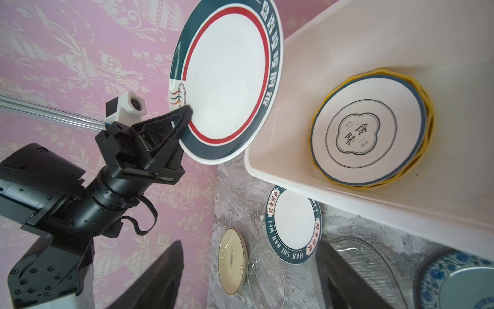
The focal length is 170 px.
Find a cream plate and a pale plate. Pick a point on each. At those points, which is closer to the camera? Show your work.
Cream plate: at (232, 256), depth ≈ 61.6 cm
Pale plate: at (368, 132), depth ≈ 29.4 cm
Depths: 29.4 < 61.6
Closer: pale plate
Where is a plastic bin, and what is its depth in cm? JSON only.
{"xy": [429, 40], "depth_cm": 21.6}
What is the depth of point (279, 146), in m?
0.369
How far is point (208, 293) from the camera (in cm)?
72.0
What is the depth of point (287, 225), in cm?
43.8
